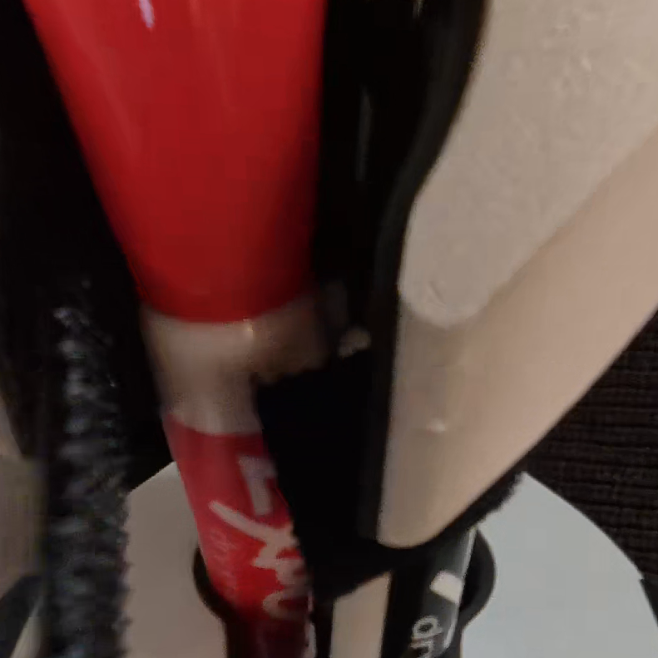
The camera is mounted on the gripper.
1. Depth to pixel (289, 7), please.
44 mm
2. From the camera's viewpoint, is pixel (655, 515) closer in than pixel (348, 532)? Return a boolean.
false
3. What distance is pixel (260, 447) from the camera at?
61 mm
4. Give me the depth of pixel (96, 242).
55 mm
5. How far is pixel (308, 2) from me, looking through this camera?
45 mm
